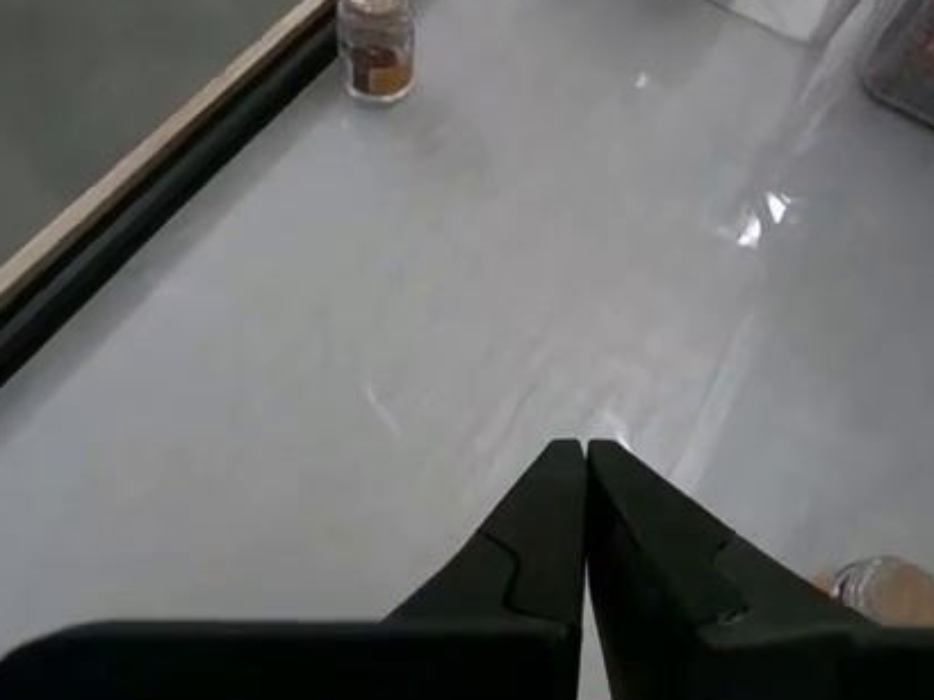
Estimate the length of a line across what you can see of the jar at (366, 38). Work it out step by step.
Actual span ≈ 4.0 cm
Edges: (338, 38), (413, 38)
Span in pixels = 413 - 338 = 75 px
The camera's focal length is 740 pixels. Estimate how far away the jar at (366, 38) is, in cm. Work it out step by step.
Depth = focal length × actual span / span in pixels = 740 × 4.0 / 75 = 39.5 cm
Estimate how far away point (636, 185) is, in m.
0.42
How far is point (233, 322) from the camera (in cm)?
34.9
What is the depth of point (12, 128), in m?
1.39
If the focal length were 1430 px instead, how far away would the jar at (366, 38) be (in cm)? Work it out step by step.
Depth = focal length × actual span / span in pixels = 1430 × 4.0 / 75 = 76.3 cm
